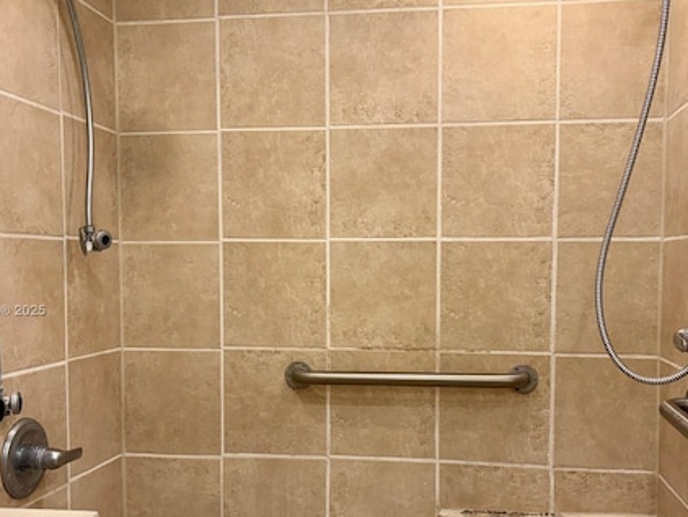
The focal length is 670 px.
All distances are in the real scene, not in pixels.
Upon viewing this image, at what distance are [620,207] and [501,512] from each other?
2.69ft

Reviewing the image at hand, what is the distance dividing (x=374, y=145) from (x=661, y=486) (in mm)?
1117

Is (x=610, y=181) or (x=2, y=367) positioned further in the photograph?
(x=610, y=181)

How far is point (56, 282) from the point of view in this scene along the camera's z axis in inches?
61.5

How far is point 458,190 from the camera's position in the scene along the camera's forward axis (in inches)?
67.8

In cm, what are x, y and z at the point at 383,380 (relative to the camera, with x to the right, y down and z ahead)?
(10, 31, 167)

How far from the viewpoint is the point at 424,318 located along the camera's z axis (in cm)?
173

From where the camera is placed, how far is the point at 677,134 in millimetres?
1560

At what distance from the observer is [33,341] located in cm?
147

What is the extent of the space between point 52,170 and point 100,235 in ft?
0.58

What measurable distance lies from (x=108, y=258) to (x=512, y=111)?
1.12 meters

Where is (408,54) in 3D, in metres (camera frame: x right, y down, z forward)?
(0.17, -0.52, 1.75)

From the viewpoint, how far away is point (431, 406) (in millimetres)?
1723

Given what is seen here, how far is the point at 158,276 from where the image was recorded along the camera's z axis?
6.01 ft

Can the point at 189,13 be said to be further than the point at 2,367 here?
Yes

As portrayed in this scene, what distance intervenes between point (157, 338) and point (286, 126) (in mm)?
668

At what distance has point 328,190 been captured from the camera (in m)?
1.77

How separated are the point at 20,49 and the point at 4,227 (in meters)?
0.39

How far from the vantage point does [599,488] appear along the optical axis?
1.66 metres

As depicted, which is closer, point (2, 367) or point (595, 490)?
point (2, 367)

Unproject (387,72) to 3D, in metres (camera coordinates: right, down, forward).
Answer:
(0.11, -0.47, 1.76)
